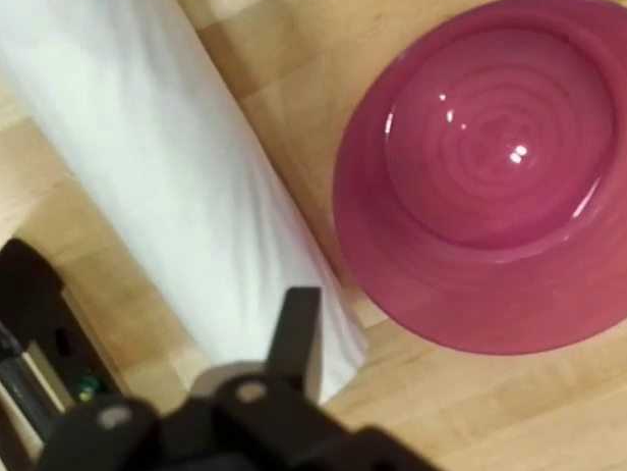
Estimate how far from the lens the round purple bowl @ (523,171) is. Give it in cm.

26.1

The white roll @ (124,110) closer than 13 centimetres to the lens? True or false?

false

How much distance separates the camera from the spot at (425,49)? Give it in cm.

24.2

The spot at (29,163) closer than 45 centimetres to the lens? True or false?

true

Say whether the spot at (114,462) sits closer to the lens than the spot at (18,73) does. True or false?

true

